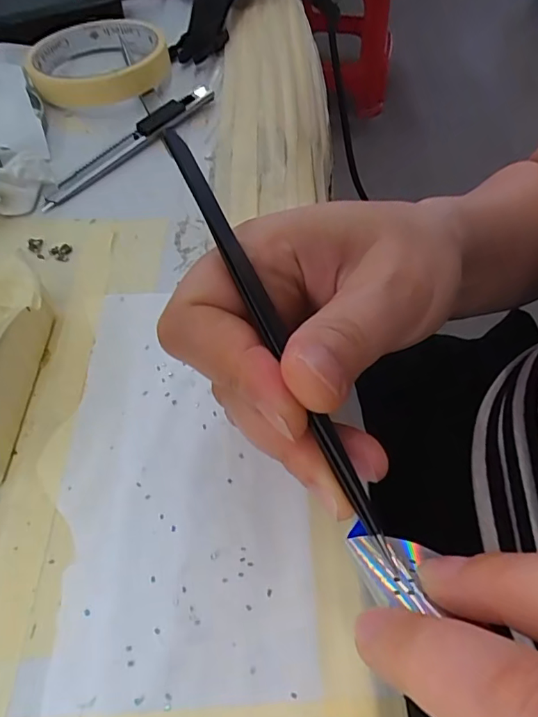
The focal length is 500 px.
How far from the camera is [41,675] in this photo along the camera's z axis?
0.487 ft

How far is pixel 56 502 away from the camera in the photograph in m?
0.175

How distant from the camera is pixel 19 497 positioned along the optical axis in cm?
17.7

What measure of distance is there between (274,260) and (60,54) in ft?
0.990

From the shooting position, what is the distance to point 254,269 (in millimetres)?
142

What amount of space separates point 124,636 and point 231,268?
11.6 centimetres

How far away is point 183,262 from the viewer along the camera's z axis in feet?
0.798

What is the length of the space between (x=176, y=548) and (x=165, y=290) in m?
0.115

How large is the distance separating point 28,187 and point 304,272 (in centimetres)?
18.0

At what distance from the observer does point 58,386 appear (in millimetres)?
202

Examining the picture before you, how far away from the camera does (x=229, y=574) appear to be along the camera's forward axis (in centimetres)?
16.4

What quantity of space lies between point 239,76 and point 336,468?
11.26 inches

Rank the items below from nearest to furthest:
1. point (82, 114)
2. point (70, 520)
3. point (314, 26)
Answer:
1. point (70, 520)
2. point (82, 114)
3. point (314, 26)

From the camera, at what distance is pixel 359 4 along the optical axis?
68.42 inches

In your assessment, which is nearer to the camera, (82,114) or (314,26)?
(82,114)

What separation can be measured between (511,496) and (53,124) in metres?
0.342

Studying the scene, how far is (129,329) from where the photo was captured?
8.68 inches

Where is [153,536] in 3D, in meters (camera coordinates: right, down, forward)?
(-0.039, 0.060, 0.171)

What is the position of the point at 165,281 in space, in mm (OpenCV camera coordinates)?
(-48, -36, 236)

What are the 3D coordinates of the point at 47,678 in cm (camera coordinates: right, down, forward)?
(-6.5, 9.4, 14.8)

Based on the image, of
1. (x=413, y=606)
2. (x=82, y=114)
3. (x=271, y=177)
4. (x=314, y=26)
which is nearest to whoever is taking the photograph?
(x=413, y=606)

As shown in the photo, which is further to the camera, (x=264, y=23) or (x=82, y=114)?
(x=264, y=23)

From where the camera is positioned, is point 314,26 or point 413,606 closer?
point 413,606
